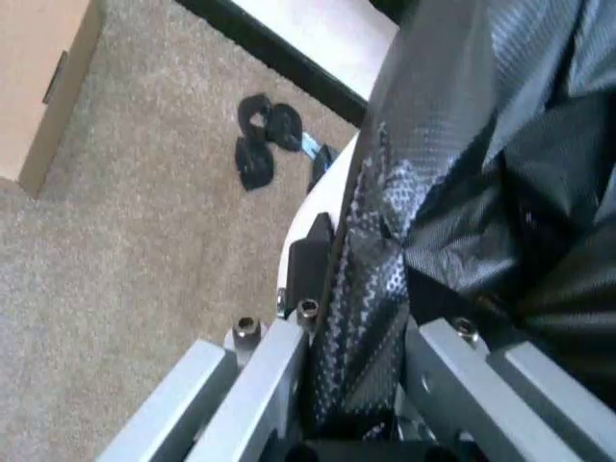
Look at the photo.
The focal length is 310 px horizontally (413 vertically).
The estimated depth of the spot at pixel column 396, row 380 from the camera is eight centimetres.
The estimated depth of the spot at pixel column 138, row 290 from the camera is thirty-eight centimetres.
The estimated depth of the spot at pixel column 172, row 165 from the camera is forty-two centimetres.
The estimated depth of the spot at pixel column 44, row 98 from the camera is thirty-two centimetres.
